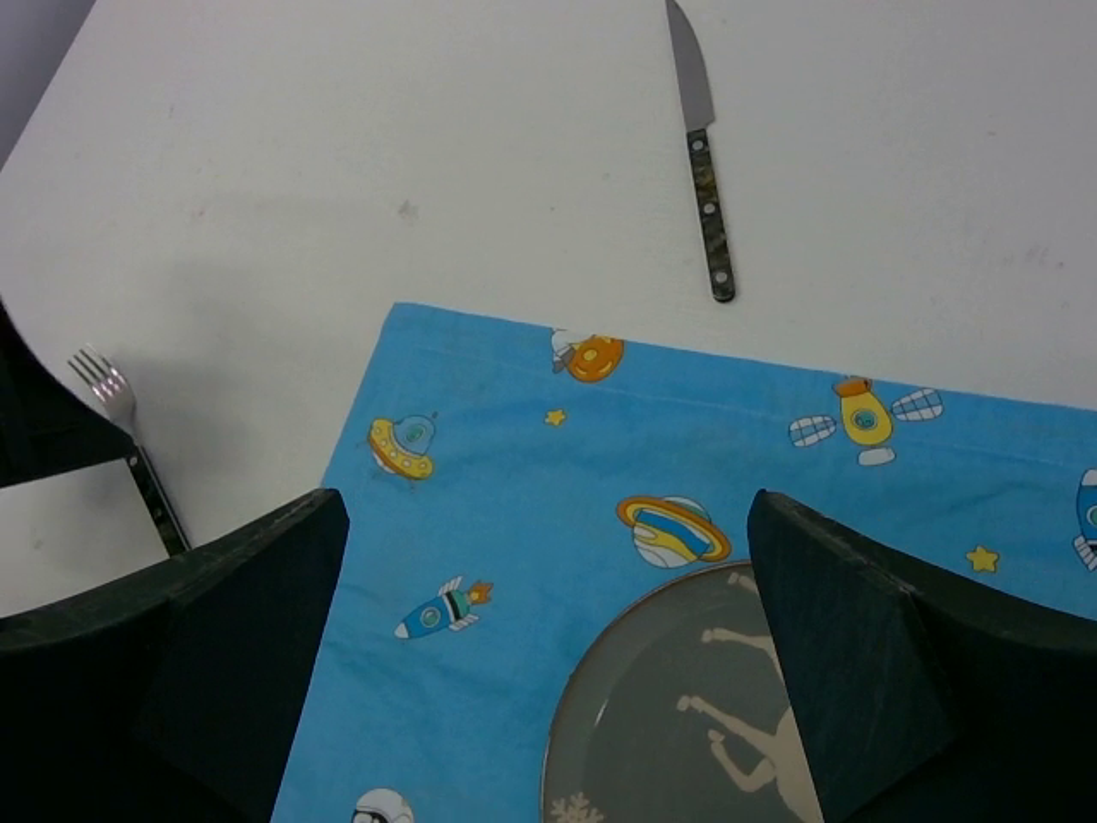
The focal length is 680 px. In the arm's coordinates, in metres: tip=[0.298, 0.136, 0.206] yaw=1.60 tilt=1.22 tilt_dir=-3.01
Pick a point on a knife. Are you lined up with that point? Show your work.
Knife: at (698, 112)
Where the gripper would land if it went straight down: (667, 583)
Gap right in the picture ~ 0.036 m
Gap up in the picture ~ 0.283 m
Picture right, in the arm's axes = (cos(yaw), sin(yaw)) = (cos(1.60), sin(1.60)) = (-0.029, 1.000)
Picture up, in the arm's axes = (-sin(yaw), cos(yaw)) = (-1.000, -0.029)
Move = gap right * picture right + gap up * picture up = 0.036 * (-0.029, 1.000) + 0.283 * (-1.000, -0.029) = (-0.284, 0.028) m
Goal = tip + move = (0.298, 0.136) + (-0.284, 0.028) = (0.014, 0.164) m
Length of the move = sqrt((-0.284)**2 + 0.028**2) = 0.285 m
Lined up (within 0.02 m)? 0.285 >= 0.02, so no
